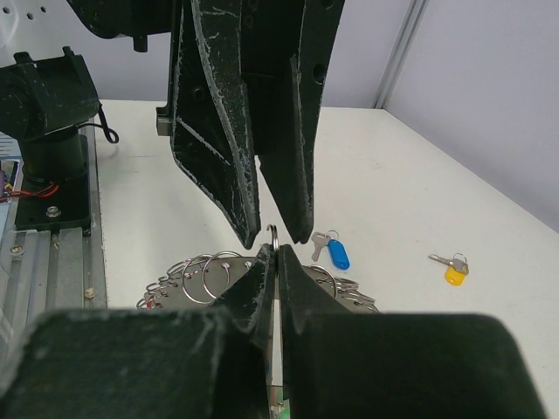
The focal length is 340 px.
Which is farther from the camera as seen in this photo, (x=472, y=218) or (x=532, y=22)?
(x=532, y=22)

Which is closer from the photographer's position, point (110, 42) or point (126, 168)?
point (126, 168)

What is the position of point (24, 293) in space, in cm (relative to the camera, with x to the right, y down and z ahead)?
(-23.0, 7.4, 30.3)

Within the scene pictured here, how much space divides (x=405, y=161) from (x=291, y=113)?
1.916ft

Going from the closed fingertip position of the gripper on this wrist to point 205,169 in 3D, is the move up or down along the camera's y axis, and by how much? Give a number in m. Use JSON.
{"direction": "up", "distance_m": 0.040}

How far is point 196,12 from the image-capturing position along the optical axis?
5.33 inches

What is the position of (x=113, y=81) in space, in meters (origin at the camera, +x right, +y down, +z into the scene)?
(-0.327, -0.256, 0.661)

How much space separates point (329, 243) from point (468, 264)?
0.20m

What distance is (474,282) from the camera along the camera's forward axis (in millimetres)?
436

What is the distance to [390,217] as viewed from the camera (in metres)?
0.51

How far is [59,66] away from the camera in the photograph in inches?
13.33

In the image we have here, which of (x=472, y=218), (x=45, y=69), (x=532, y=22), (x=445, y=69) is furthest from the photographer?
(x=445, y=69)

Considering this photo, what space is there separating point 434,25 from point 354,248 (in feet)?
2.09

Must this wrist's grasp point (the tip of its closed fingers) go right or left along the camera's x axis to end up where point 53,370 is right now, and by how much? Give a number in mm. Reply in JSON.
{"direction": "left", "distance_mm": 19}

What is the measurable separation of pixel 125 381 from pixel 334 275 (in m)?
0.38

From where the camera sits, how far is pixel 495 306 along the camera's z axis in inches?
16.10

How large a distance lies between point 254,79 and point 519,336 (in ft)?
1.34

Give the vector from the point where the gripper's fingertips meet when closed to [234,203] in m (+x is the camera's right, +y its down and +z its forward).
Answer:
(-0.019, -0.021, 0.004)

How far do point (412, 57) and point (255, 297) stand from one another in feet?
3.01

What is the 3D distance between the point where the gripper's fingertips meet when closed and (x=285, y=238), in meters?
0.28

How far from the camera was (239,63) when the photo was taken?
14.5 cm

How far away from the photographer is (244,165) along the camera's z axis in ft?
0.47

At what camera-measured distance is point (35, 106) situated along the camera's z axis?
12.95 inches

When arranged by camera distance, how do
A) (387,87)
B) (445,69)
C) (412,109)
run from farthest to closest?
1. (387,87)
2. (412,109)
3. (445,69)

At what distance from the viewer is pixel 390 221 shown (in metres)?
0.51

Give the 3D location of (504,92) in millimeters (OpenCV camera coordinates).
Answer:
(434, -233, 653)

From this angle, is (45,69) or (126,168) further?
(126,168)
